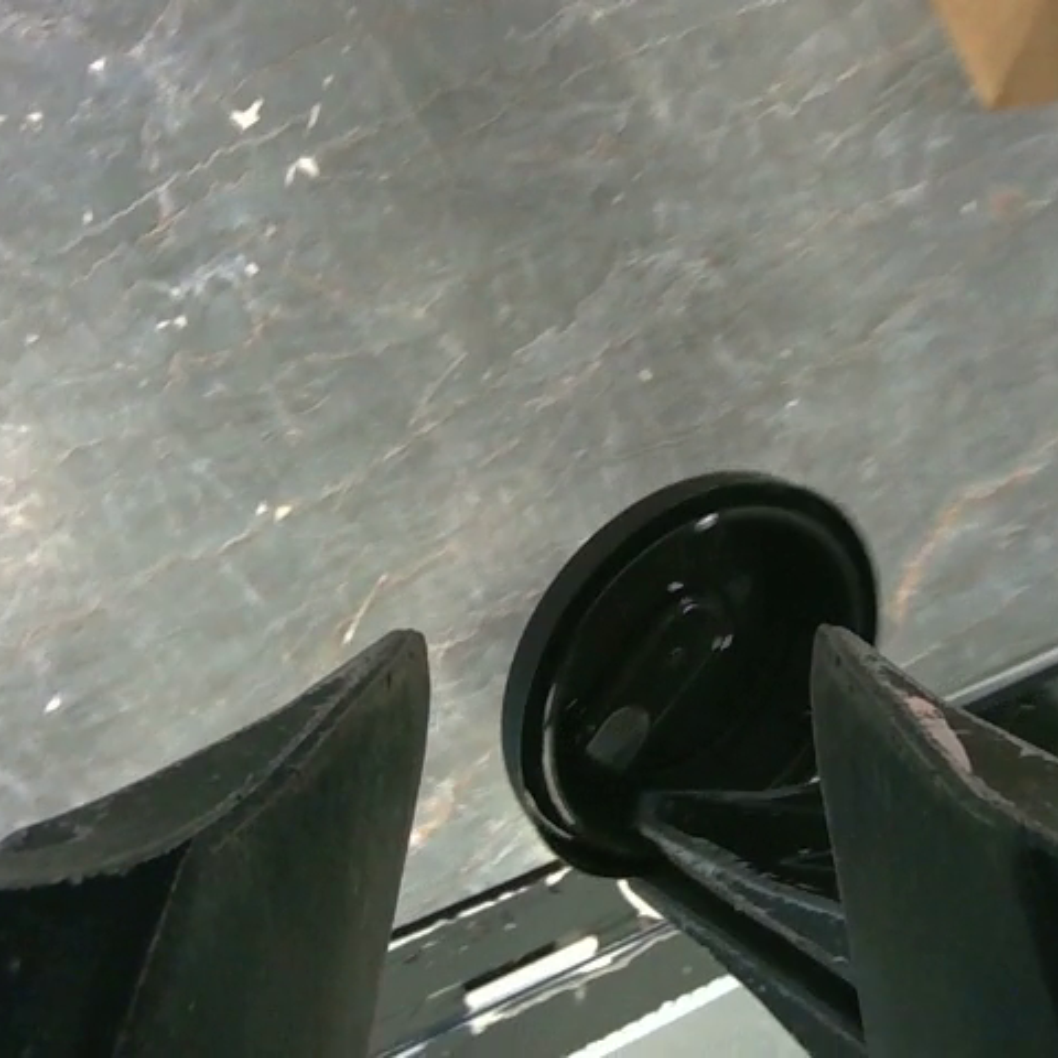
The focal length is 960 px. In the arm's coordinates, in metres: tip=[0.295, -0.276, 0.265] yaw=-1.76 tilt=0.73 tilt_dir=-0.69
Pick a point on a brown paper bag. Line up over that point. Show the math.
Brown paper bag: pixel (1043, 49)
Going straight down, the gripper lands at: (568, 609)
Offset right in the picture ≈ 0.296 m
Offset up in the picture ≈ 0.155 m
Picture right, in the arm's axes = (cos(yaw), sin(yaw)) = (cos(-1.76), sin(-1.76)) = (-0.188, -0.982)
Picture up, in the arm's axes = (-sin(yaw), cos(yaw)) = (0.982, -0.188)
Move = offset right × picture right + offset up × picture up = 0.296 × (-0.188, -0.982) + 0.155 × (0.982, -0.188) = (0.097, -0.320) m
Target = tip + move = (0.295, -0.276) + (0.097, -0.320) = (0.392, -0.596) m
Distance to move = √(0.097² + (-0.320)²) = 0.334 m
Lined up before the move (within 0.02 m)? 0.334 ≥ 0.02, so no
